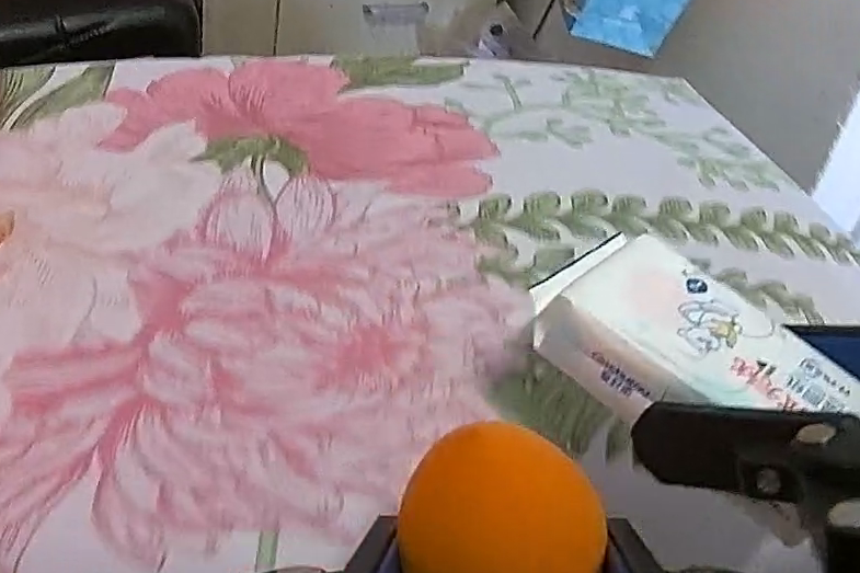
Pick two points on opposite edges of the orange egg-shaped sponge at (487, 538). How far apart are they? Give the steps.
Physical span ≈ 3.3 cm
Opposite edges: (399, 519), (603, 563)
Span in pixels = sqrt((603 - 399)^2 + (563 - 519)^2) = 209 px
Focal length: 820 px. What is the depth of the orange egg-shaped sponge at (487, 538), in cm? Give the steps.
Depth = focal length * physical span / span in pixels = 820 * 3.3 / 209 = 12.9 cm
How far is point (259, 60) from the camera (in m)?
0.36
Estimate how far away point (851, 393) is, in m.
0.18
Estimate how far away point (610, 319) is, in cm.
18.6
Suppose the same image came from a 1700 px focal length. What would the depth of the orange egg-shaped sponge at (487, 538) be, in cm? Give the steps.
Depth = focal length * physical span / span in pixels = 1700 * 3.3 / 209 = 26.8 cm
